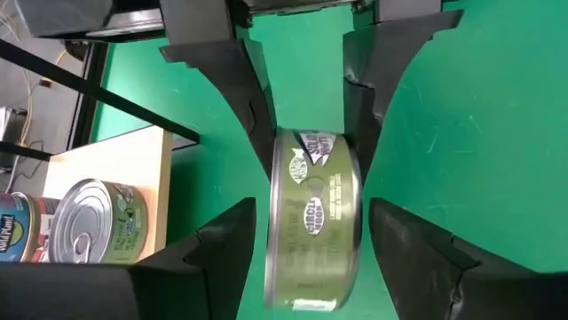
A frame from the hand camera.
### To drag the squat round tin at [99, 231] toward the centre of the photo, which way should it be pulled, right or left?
right

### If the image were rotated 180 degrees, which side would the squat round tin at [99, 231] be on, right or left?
right

